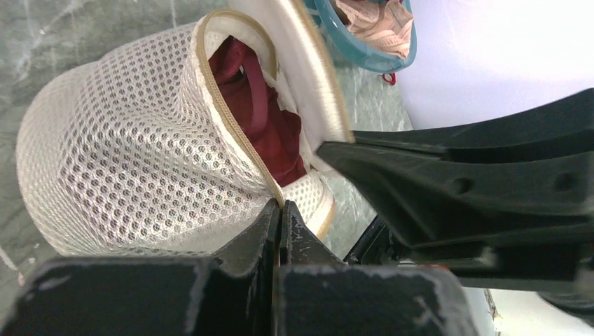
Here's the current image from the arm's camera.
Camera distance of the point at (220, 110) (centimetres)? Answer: 12.9 centimetres.
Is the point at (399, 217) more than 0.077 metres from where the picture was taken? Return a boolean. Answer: True
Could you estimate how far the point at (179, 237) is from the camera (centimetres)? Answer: 13.5 centimetres.
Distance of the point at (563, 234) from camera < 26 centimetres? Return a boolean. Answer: True
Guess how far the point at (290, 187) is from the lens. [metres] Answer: 0.152 metres.
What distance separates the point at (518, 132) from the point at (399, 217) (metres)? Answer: 0.069 metres.
